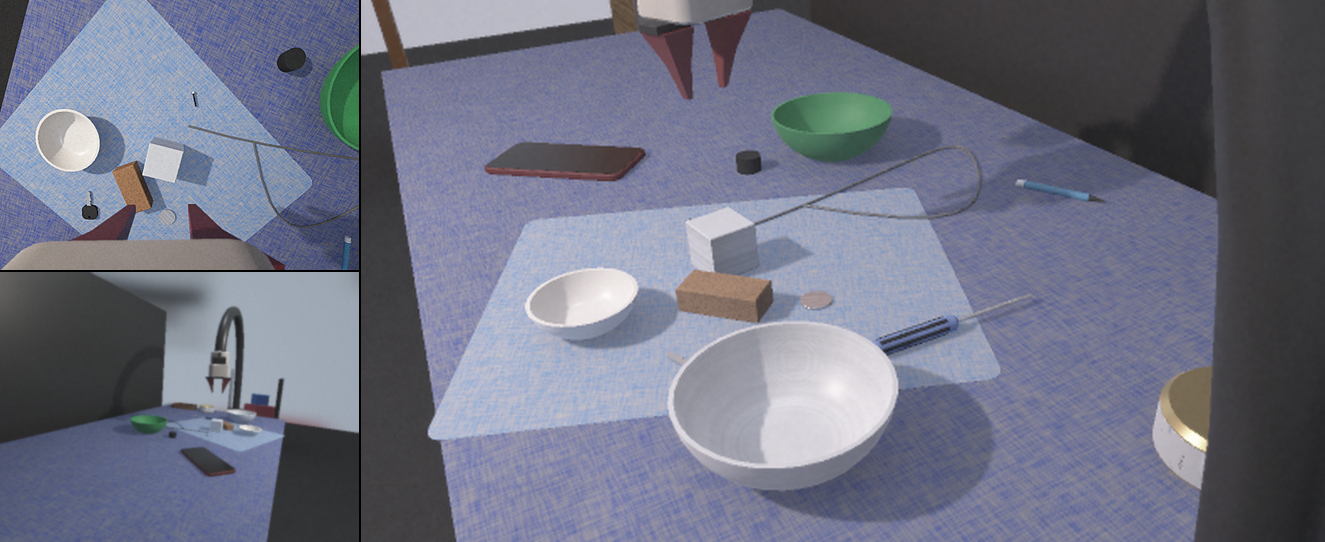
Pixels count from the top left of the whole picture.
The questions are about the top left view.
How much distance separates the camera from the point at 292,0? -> 22.4 cm
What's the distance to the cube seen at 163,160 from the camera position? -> 21.7 cm
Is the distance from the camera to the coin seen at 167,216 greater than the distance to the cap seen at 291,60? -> yes
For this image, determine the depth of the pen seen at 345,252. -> 27.8 cm
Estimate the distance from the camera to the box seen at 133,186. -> 24.5 cm
